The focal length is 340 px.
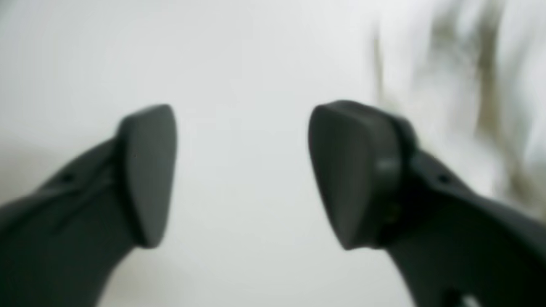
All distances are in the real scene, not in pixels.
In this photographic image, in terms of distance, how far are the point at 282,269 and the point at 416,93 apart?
0.139 m

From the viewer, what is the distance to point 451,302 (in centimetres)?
7.4

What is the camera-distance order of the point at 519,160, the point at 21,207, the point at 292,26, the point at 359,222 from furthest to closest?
the point at 292,26
the point at 519,160
the point at 359,222
the point at 21,207

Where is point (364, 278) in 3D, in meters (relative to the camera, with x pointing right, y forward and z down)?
(0.050, 0.186, 0.068)

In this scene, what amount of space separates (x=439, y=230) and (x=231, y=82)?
199mm

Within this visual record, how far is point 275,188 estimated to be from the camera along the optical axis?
0.213 meters

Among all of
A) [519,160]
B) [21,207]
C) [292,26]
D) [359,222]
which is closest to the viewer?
[21,207]

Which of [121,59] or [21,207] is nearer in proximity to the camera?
[21,207]

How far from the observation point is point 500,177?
193mm

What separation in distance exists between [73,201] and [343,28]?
0.744ft

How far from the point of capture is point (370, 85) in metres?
0.227

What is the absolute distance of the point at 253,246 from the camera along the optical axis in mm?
202

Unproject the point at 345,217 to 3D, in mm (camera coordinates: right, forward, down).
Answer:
(19, 92, 17)

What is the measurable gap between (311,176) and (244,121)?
2.43 inches

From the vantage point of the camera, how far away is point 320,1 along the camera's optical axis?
0.262m

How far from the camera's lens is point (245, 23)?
26.7 cm

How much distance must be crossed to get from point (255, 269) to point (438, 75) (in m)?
0.168

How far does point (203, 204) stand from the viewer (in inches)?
8.55

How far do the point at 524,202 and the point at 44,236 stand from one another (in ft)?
0.713

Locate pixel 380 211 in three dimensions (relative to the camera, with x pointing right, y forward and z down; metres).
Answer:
(0.026, 0.082, 0.014)

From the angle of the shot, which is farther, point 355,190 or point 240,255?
point 240,255

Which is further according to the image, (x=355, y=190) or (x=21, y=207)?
(x=355, y=190)

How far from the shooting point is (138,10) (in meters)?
0.294
